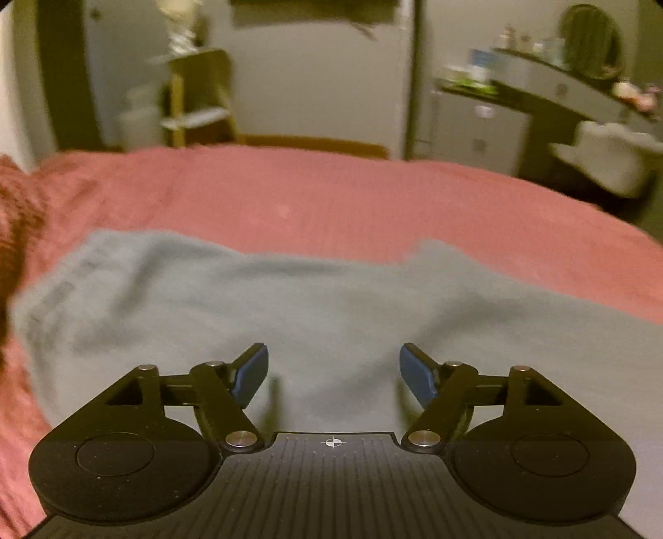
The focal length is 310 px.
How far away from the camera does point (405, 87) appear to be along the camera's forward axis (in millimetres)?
1264

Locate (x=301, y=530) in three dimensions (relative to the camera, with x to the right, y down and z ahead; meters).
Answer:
(-0.005, 0.041, 0.038)

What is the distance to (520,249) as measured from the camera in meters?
0.310

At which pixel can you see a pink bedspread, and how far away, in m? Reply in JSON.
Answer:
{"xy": [332, 199], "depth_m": 0.367}

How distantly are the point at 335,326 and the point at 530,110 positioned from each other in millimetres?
1465

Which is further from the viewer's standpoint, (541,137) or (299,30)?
(299,30)

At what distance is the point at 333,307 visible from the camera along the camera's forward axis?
8.87 inches

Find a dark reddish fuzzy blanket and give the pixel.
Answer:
(17, 232)

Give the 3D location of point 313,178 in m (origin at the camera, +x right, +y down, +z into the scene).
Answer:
(-0.029, -0.133, 0.406)

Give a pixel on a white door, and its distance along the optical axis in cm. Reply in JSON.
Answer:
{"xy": [123, 69], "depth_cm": 151.5}

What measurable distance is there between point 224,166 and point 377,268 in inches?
12.76

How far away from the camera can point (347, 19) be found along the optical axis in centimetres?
127.1

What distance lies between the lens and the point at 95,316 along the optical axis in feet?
0.621

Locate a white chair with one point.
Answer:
(609,158)

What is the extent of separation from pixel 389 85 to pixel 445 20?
51.3 cm

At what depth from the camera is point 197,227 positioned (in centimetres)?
34.5

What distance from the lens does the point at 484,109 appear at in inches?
43.50

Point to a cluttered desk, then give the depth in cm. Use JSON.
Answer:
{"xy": [551, 83], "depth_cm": 90.8}

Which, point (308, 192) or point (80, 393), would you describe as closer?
point (80, 393)

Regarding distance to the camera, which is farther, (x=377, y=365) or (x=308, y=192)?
(x=308, y=192)

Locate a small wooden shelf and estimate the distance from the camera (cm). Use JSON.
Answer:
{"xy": [199, 95], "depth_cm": 160.1}

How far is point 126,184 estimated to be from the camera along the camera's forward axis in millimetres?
420

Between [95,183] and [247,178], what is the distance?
325 millimetres
